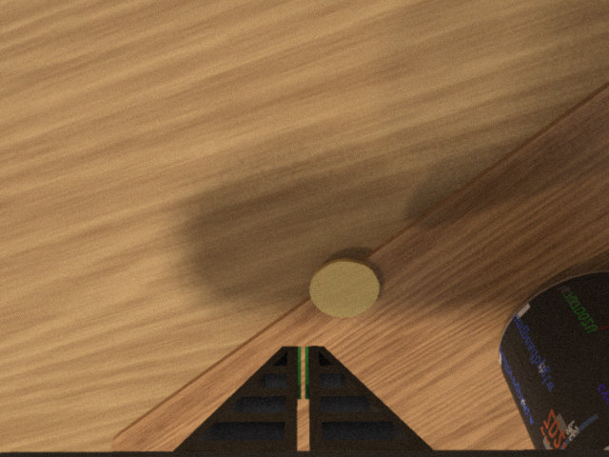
What's the 3D distance the coin at (344, 288) to the spot at (231, 355)?
A: 0.9 cm B: 3.0 cm C: 5.5 cm D: 1.6 cm
Answer:
C
What is the depth value of the coin at (344, 288)?
A: 73.1 cm B: 20.2 cm C: 38.4 cm
Answer:
B
So how far is the spot at (539, 303) from the spot at (126, 147)?
A: 15.0 cm B: 7.0 cm
Answer:
A
